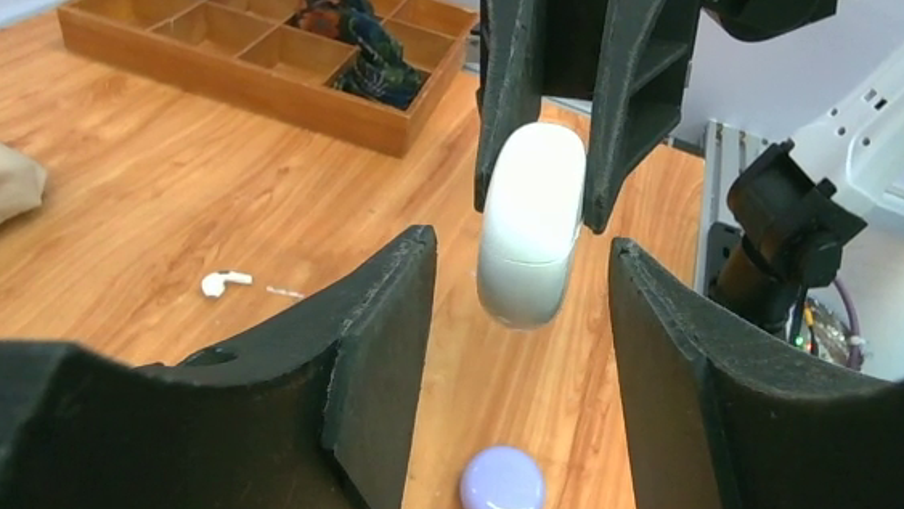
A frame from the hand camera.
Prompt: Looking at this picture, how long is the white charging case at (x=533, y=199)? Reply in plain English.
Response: Somewhere around 4.5 cm.

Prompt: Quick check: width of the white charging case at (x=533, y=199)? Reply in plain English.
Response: About 2.0 cm across.

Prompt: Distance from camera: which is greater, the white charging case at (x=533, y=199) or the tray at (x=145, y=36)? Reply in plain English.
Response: Farther: the tray

